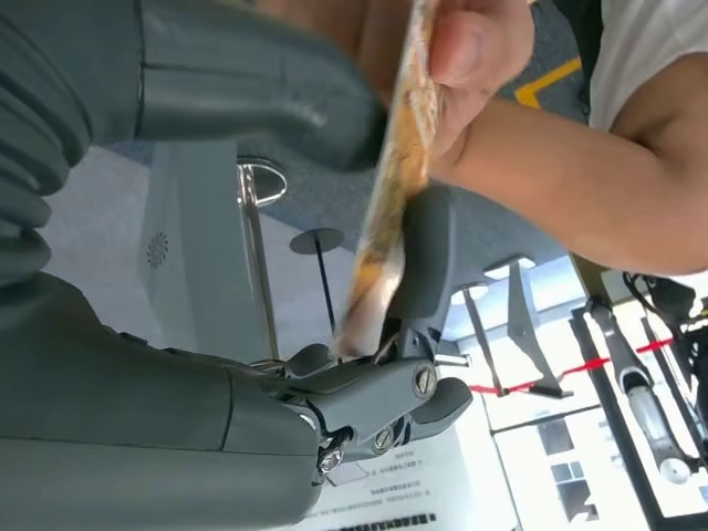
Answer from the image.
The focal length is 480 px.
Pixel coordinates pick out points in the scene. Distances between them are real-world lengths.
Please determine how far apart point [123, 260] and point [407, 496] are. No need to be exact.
3.2 meters

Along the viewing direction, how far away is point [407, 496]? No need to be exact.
4.1 meters

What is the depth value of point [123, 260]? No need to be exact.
2.1 meters

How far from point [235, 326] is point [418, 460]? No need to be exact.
3.6 meters

